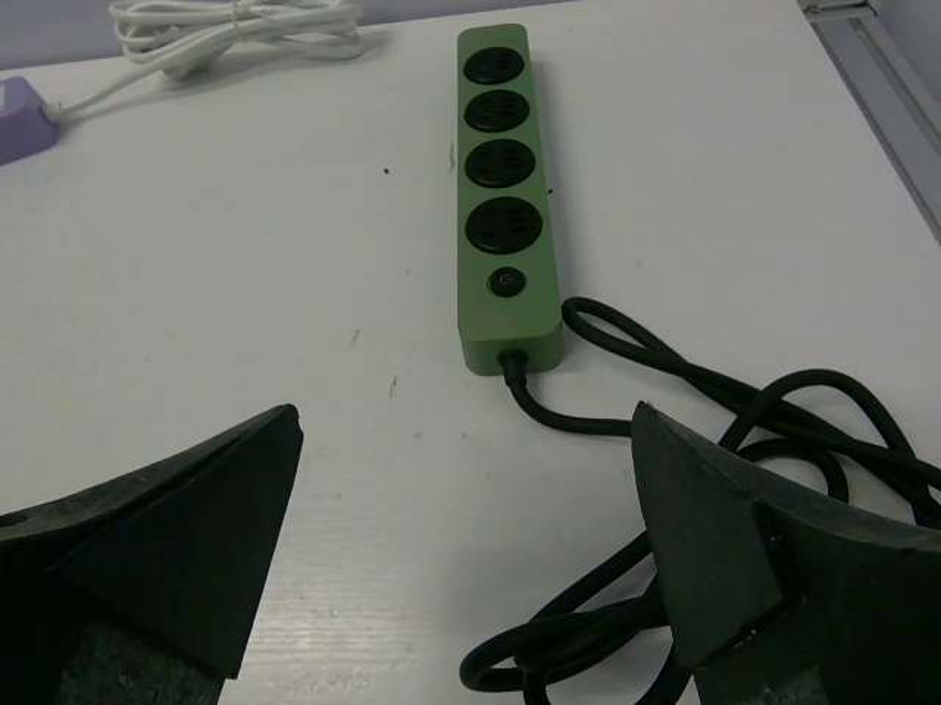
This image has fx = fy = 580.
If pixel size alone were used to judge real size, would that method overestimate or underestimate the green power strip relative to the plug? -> overestimate
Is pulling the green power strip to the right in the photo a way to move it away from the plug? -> yes
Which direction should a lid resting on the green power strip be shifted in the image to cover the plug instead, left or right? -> left
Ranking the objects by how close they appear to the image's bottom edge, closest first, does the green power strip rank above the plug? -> yes
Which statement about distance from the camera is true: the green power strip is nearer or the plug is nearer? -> the green power strip is nearer
